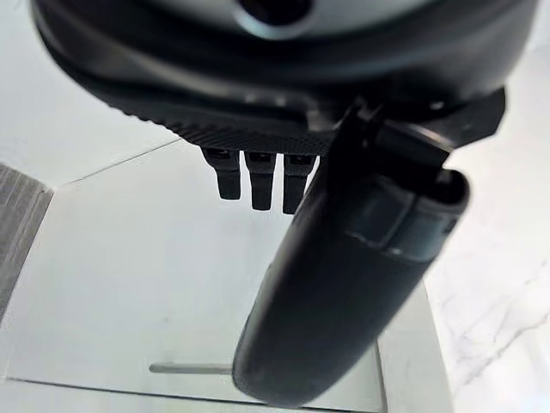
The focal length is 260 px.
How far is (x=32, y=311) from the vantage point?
1.956 ft

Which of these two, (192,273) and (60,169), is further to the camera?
(60,169)

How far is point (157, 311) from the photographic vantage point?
0.412 m

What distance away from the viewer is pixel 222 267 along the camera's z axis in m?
0.387

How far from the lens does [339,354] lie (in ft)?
0.224

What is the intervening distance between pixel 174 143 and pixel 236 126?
0.616m

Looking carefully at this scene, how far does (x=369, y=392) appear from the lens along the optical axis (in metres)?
0.214

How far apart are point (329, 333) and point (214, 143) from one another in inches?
2.47

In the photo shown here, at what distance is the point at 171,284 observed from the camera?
42.3cm

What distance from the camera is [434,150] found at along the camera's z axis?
54 mm

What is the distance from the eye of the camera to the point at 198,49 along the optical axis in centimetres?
3.6

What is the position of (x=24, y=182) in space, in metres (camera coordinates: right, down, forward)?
(-0.674, -0.087, 0.665)

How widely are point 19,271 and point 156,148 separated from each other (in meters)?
0.491

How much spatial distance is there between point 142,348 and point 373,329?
0.443m

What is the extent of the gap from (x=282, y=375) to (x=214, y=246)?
355mm

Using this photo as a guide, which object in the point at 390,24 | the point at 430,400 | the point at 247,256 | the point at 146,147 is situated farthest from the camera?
the point at 146,147

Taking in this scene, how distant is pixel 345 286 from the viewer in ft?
0.192

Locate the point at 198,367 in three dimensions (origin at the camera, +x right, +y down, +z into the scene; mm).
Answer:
(-113, 194, 336)

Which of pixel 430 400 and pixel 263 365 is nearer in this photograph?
pixel 263 365

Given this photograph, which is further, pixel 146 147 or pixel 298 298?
pixel 146 147

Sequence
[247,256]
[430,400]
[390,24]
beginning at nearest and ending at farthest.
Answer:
[390,24]
[430,400]
[247,256]

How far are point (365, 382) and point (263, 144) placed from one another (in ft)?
0.738

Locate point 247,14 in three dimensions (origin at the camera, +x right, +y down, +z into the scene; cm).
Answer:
(-0.5, -2.7, 3.5)
